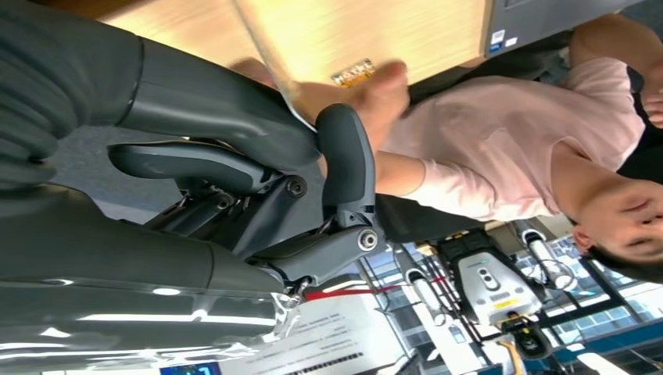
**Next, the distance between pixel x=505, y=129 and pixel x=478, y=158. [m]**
0.094 meters

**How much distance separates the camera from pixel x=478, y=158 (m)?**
0.679 meters

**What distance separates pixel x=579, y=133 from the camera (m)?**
0.665 meters

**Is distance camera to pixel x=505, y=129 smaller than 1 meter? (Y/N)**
Y

